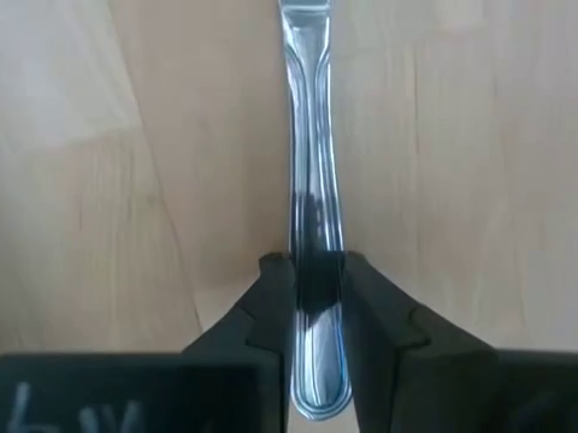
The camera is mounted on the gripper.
camera-to-surface at x=455, y=21 distance (meters): 0.08
viewer distance to the knife at x=316, y=241 (meters): 0.09
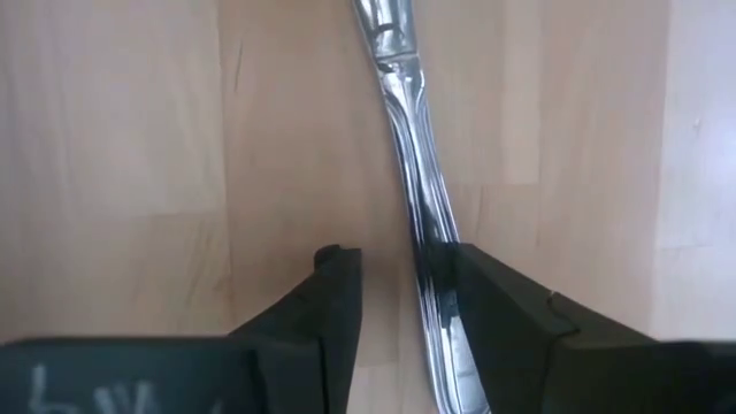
camera-to-surface at x=113, y=170 distance (meters): 0.07
viewer distance to the surface at x=189, y=294 (meters): 0.08
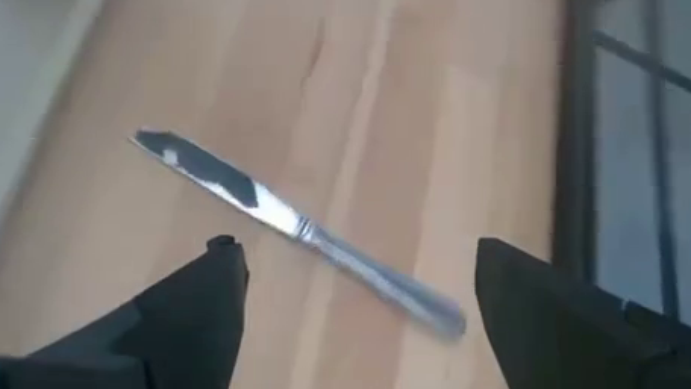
camera-to-knife at x=300, y=229 distance (meters): 0.27
viewer distance to the surface at x=281, y=258 (meters): 0.26
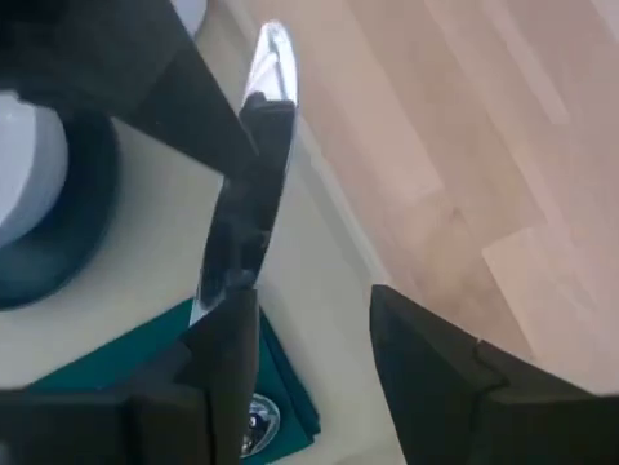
camera-to-surface at x=107, y=345 distance (meters): 0.31
viewer distance to the table knife at x=243, y=208 (meters): 0.13
